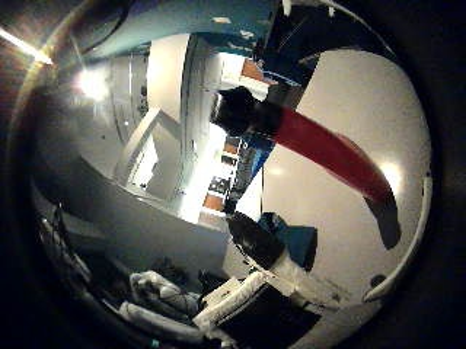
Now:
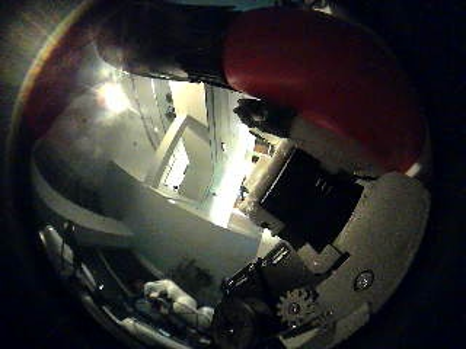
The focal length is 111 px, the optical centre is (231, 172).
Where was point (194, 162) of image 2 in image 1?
[163, 159]
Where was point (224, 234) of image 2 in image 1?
[198, 233]
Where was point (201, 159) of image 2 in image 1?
[170, 156]
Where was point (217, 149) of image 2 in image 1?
[187, 146]
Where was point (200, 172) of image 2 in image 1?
[168, 170]
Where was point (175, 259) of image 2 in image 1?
[150, 260]
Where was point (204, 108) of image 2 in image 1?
[178, 105]
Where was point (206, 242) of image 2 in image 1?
[178, 239]
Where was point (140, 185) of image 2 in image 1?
[109, 183]
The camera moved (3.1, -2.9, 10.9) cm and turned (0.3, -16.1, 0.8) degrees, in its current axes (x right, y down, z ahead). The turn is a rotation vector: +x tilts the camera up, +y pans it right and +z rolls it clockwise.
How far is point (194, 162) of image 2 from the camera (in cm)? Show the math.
Match in image 1: (163, 159)
Lens distortion: too large to triangulate
Depth ≈ 487.3 cm
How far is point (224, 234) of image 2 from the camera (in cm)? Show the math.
Match in image 1: (198, 233)
Lens distortion: too large to triangulate
Depth ≈ 201.0 cm
